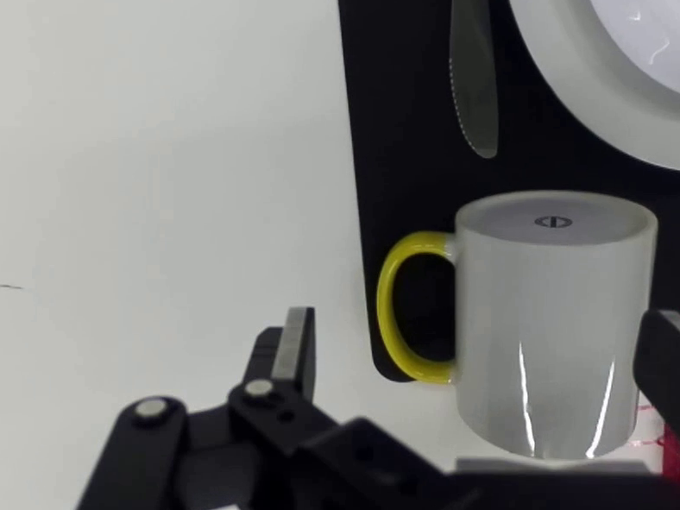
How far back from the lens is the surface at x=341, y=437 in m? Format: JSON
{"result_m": 0.09}
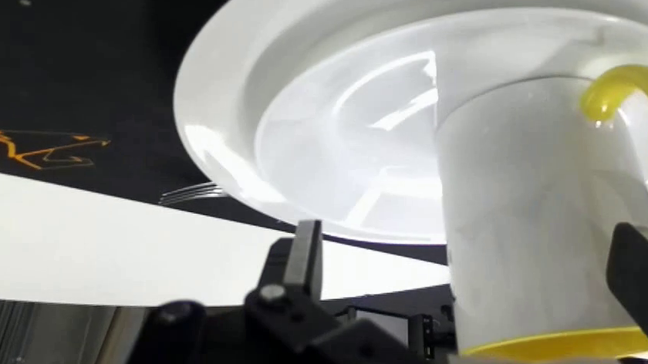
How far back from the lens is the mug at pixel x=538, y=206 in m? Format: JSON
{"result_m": 0.18}
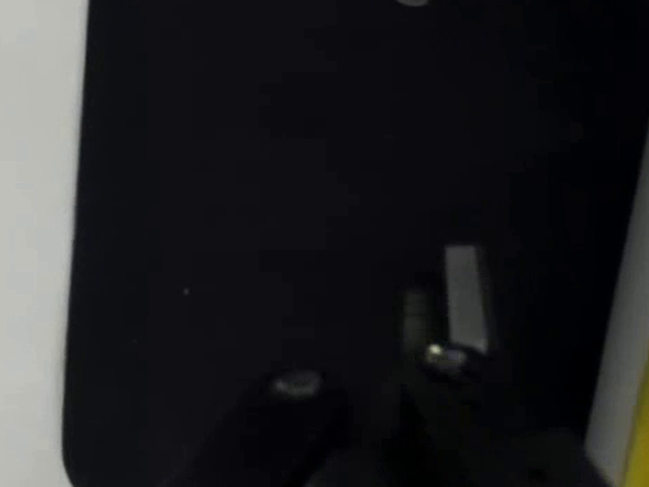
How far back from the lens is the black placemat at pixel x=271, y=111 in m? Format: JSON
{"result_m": 0.20}
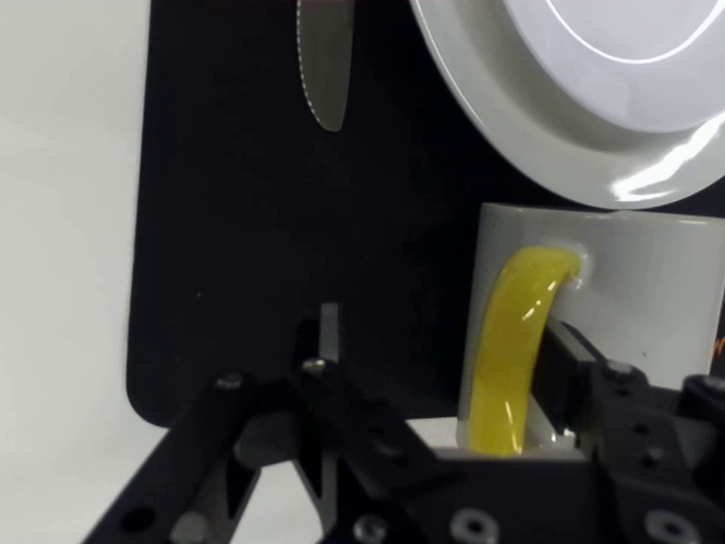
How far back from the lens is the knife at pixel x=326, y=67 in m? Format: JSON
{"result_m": 0.19}
